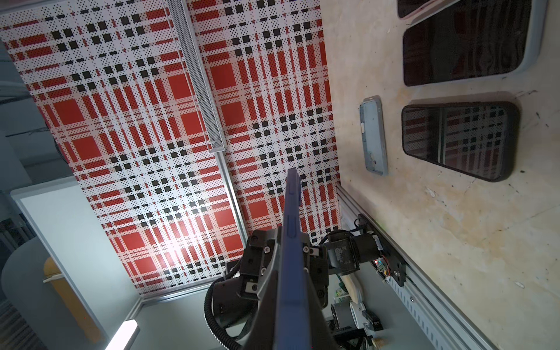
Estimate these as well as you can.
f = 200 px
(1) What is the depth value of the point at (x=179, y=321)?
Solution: The point at (x=179, y=321) is at a depth of 35.4 inches.
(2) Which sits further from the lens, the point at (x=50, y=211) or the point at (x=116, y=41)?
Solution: In terms of distance to the camera, between the point at (x=116, y=41) and the point at (x=50, y=211) the larger belongs to the point at (x=50, y=211).
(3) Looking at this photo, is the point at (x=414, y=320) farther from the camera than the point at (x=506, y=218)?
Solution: yep
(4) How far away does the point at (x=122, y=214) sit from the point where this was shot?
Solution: From the lens, the point at (x=122, y=214) is about 29.6 inches away.
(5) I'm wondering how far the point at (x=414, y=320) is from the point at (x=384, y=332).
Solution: The distance from the point at (x=384, y=332) to the point at (x=414, y=320) is 10.0 inches.
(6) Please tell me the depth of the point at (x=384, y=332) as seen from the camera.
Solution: The depth of the point at (x=384, y=332) is 23.9 inches.
